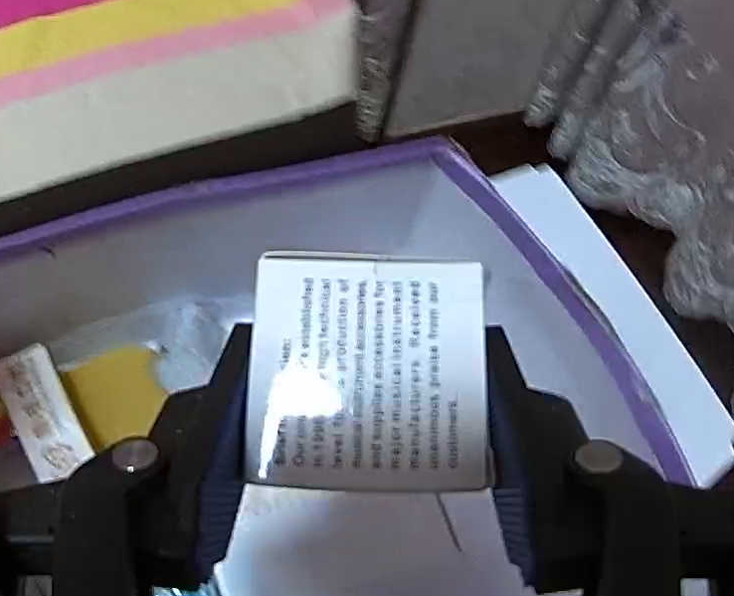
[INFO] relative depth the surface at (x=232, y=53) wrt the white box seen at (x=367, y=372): 19 cm
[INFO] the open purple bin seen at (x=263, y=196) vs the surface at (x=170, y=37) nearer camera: The open purple bin seen at (x=263, y=196)
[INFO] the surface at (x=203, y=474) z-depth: 8 cm
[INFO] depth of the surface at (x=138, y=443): 8 cm
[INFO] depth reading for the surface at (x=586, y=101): 92 cm
